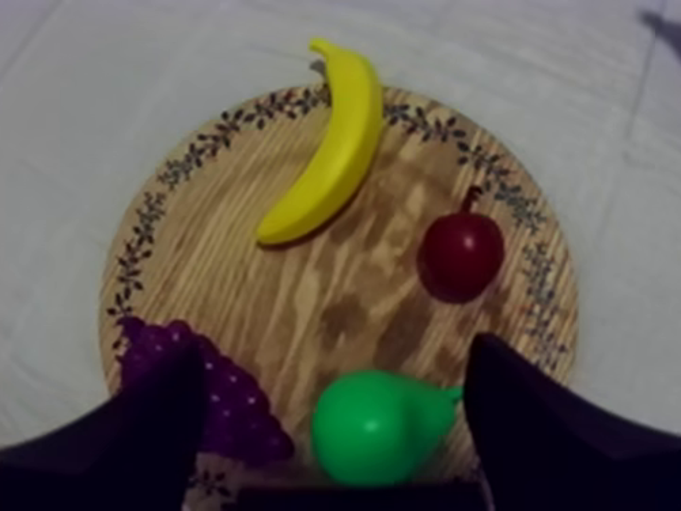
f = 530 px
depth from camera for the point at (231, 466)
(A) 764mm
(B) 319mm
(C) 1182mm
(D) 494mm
(B)
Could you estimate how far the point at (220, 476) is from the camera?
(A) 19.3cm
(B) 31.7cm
(B)
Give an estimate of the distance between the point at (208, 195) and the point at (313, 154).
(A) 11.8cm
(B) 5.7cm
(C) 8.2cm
(C)
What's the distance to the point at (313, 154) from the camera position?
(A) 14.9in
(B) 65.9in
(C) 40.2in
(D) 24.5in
(A)
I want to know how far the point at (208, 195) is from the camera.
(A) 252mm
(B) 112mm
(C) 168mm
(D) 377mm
(D)
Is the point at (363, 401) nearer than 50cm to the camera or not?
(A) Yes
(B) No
(A)
